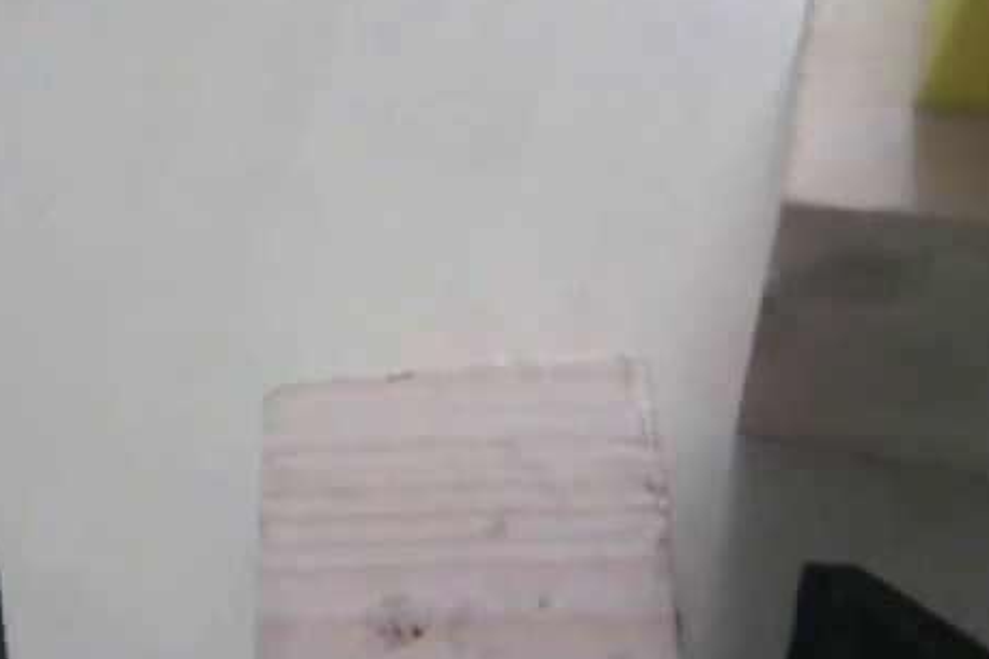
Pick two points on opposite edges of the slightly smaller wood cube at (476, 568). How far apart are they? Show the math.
Real span ≈ 4.8 cm
Edge pixels: (259, 571), (666, 566)
Span in pixels = √((666 − 259)² + (571 − 566)²) = 407 px
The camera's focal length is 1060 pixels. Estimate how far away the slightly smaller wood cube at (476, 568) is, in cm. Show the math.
Distance from the camera = focal length × real span / span in pixels = 1060 × 4.8 / 407 = 12.5 cm
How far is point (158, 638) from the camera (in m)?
0.18
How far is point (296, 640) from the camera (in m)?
0.13
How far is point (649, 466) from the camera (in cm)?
12.4
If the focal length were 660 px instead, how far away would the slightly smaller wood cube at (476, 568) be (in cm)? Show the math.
Distance from the camera = focal length × real span / span in pixels = 660 × 4.8 / 407 = 7.8 cm
